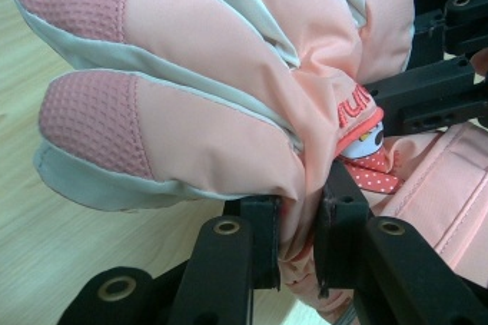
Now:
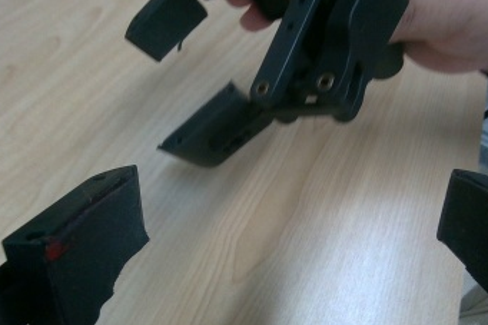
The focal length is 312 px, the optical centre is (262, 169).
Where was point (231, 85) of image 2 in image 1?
moved
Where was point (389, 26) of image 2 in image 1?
moved
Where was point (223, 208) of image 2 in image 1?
hidden
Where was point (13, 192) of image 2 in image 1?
[142, 240]
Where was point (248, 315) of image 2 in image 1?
out of view
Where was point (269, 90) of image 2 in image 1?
moved
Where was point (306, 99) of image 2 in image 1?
moved
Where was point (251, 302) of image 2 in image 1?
out of view
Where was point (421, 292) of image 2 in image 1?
out of view
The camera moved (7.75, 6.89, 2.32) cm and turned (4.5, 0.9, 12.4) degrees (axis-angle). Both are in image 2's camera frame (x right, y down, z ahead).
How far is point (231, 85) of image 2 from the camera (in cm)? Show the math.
Match in image 1: it moved, so can't triangulate
Depth by eye ~ 11.1 cm
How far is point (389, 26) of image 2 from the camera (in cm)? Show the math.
Match in image 1: it moved, so can't triangulate
Depth by eye ~ 11.2 cm
